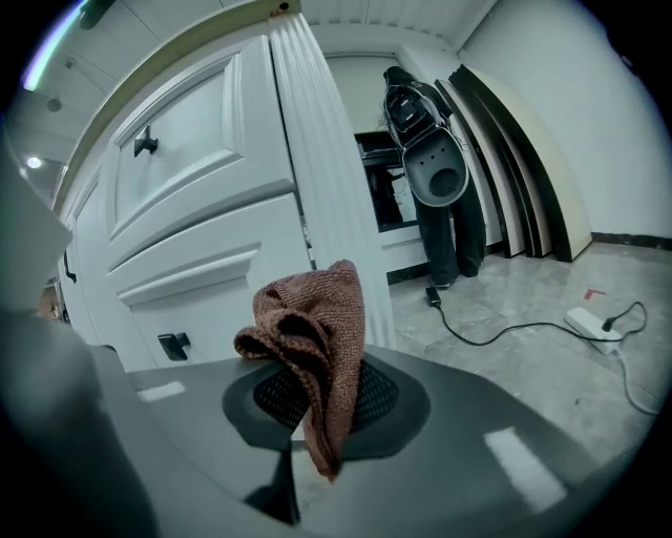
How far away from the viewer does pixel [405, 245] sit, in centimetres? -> 109.2 cm
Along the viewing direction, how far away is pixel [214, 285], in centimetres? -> 11.0 cm
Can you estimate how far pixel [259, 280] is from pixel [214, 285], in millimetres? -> 43 mm
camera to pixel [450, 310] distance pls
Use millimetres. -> 588 mm
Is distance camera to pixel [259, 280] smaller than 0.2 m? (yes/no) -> yes
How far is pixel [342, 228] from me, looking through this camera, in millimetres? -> 107 mm
